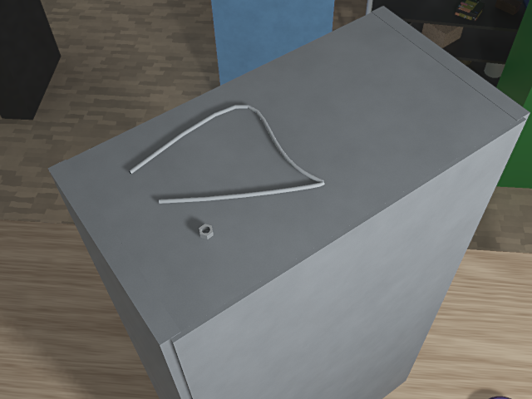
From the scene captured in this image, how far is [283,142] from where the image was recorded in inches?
19.91

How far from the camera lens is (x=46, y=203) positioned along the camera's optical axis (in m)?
2.13

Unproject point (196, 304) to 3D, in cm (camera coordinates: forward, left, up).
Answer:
(41.8, 4.8, -7.3)

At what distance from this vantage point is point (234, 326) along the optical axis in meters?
0.44

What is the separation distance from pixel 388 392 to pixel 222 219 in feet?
2.16

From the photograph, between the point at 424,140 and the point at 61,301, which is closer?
the point at 424,140

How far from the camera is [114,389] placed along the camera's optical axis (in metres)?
1.02

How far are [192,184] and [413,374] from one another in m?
0.69

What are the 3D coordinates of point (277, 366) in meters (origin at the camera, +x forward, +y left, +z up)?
(0.564, -0.010, -0.156)

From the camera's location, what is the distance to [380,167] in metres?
0.49

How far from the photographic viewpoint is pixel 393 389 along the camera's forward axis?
1.00 meters

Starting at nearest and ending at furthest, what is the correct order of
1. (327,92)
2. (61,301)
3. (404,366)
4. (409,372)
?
(327,92) < (404,366) < (409,372) < (61,301)

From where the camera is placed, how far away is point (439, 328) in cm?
107.1

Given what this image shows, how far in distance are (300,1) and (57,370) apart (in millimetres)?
1363

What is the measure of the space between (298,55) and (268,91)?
0.06m

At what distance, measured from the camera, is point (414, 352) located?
2.940ft

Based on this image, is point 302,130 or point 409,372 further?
point 409,372

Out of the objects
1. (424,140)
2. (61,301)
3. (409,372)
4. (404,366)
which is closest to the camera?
(424,140)

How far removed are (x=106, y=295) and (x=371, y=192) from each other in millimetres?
775

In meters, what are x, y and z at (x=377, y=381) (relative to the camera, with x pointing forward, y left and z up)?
(0.884, -0.164, -0.267)

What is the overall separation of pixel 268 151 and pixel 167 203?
95 mm

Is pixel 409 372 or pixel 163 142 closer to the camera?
pixel 163 142

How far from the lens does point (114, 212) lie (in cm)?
46.6
